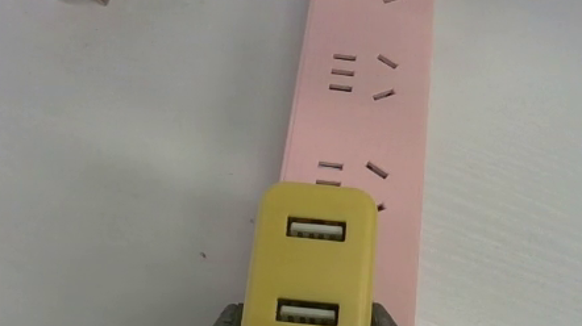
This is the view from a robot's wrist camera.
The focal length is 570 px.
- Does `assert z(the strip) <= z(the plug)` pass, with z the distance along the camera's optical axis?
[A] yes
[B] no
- [B] no
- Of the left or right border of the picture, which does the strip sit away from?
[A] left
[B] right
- [A] left
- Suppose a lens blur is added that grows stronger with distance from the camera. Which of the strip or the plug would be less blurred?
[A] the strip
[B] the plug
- [B] the plug
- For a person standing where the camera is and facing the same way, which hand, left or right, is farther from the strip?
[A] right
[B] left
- [B] left
